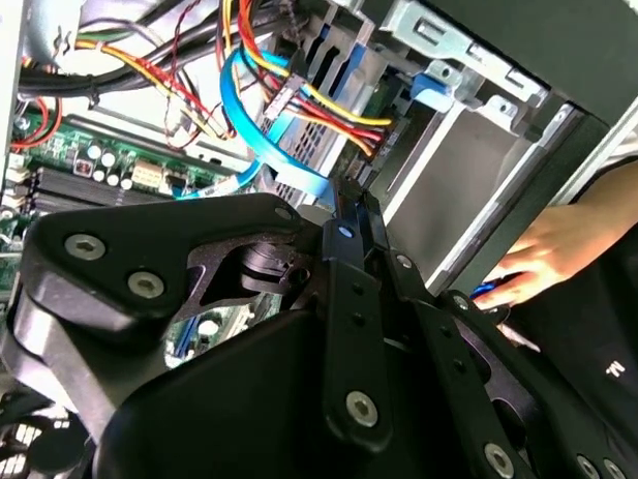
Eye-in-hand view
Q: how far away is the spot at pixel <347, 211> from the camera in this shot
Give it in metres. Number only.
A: 0.137
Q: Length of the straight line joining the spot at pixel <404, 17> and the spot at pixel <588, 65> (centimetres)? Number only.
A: 8.2
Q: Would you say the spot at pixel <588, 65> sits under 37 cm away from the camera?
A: Yes.
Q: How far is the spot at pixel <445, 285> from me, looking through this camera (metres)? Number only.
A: 0.220
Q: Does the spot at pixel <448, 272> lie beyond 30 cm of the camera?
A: No.
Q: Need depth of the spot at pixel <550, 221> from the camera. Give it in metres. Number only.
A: 0.447
